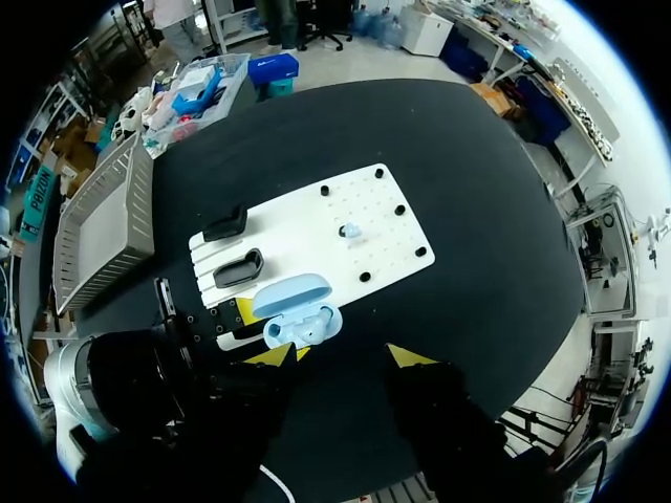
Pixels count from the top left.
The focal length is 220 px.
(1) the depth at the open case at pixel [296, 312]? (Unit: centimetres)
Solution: 13.0 cm.
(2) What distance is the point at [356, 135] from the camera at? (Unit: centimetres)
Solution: 31.3 cm.
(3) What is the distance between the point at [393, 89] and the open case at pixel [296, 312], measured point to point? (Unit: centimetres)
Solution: 47.5 cm.
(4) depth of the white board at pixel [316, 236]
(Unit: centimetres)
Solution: 26.7 cm.
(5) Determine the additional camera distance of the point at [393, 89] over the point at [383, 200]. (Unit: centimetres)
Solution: 6.7 cm.
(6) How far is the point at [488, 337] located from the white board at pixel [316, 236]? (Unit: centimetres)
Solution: 29.1 cm.
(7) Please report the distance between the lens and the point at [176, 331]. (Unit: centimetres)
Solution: 11.6 cm.
